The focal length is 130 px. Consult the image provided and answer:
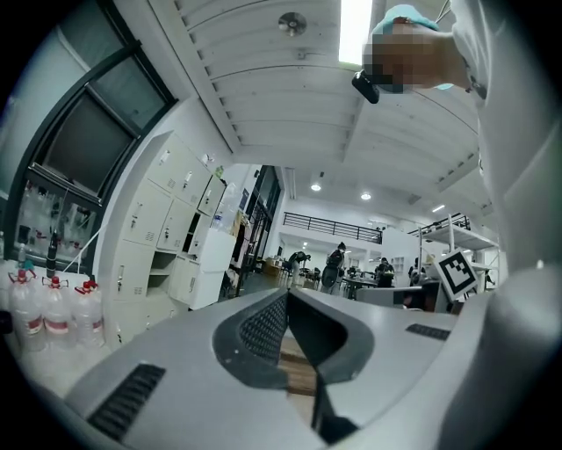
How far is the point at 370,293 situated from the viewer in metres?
0.17

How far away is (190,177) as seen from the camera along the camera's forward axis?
3.381 ft

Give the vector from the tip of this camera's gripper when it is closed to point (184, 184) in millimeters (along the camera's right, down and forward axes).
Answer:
(-877, -420, 885)

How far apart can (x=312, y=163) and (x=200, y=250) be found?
6.466 ft

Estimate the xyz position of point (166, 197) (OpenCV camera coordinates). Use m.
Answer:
(-0.927, -0.224, 0.847)

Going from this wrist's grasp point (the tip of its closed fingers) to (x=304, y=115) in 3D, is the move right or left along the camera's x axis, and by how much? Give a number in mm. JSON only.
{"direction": "right", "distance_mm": 267}

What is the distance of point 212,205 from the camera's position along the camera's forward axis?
1.41 metres

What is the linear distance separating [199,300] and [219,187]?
1.35 metres

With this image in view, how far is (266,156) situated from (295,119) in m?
0.76

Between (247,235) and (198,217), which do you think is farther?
(247,235)

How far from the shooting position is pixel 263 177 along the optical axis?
453.8 centimetres

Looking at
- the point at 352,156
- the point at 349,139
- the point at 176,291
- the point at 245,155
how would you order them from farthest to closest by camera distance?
the point at 245,155 > the point at 352,156 > the point at 349,139 > the point at 176,291

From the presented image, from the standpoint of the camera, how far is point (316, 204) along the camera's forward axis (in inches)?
238.89

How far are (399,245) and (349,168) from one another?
5382mm

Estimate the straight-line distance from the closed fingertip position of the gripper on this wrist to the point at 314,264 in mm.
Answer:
6191

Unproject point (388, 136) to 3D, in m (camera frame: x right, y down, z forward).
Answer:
(1.405, -1.186, 1.299)

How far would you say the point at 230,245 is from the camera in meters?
1.76

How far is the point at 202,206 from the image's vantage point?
1.25m

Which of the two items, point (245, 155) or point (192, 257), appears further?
point (245, 155)

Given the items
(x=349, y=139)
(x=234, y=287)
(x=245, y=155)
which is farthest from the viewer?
(x=234, y=287)

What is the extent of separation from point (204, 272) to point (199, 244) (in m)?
0.32

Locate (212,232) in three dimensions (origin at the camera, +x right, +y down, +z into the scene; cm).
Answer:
(-82.4, 8.1, 143.7)

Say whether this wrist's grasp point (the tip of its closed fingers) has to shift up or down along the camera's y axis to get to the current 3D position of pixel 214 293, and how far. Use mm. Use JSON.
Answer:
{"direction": "down", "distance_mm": 867}

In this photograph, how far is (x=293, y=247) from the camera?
621.9 cm

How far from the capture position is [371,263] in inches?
216.73

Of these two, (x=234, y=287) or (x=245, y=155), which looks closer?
(x=245, y=155)

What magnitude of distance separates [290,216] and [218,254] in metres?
4.66
